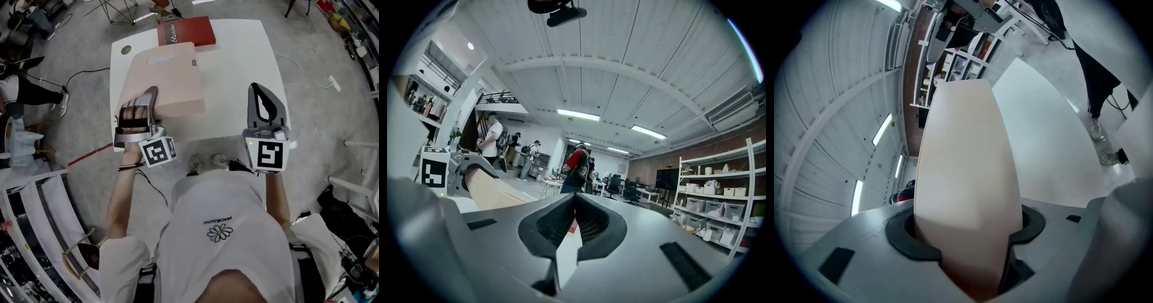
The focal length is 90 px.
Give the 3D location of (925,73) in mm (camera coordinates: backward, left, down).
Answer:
(-2328, 1399, -2648)

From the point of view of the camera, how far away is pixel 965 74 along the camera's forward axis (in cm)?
217.9

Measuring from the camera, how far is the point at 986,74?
217.7cm

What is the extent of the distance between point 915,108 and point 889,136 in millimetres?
1822

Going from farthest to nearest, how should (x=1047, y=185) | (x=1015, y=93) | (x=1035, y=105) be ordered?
(x=1015, y=93) → (x=1035, y=105) → (x=1047, y=185)

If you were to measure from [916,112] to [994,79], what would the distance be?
3645 mm

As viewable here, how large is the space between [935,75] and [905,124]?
10.467 ft

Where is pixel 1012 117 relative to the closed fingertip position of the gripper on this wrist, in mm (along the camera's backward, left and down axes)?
(-198, -167, -179)

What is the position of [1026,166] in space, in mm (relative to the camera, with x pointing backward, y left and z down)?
(-242, -182, 46)

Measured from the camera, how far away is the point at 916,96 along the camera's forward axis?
2.65m

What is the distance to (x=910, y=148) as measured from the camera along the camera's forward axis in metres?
5.85

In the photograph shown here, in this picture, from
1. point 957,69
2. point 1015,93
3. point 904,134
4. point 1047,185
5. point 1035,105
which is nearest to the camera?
point 1047,185

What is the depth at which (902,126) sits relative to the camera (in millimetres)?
4297

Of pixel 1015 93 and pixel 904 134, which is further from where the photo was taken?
pixel 904 134

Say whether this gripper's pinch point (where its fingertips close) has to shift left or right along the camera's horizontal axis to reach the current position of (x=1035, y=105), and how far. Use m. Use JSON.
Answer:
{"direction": "right", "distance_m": 0.205}

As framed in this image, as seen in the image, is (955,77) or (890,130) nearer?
(955,77)

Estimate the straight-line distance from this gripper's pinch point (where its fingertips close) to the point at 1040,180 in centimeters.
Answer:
20.9

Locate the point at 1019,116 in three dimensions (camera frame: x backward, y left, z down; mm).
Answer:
(-275, -188, -122)

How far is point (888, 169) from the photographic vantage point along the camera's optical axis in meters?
3.63

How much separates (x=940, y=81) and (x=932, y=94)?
2.425 ft

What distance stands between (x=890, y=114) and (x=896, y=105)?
4.530 feet

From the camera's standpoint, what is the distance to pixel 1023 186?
23.8cm

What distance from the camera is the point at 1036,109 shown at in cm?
21.4

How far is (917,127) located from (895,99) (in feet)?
6.16

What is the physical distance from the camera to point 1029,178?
0.22 m

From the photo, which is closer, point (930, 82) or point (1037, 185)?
point (1037, 185)

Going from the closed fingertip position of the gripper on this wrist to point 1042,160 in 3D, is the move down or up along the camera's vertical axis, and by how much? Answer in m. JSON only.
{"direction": "up", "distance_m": 0.029}
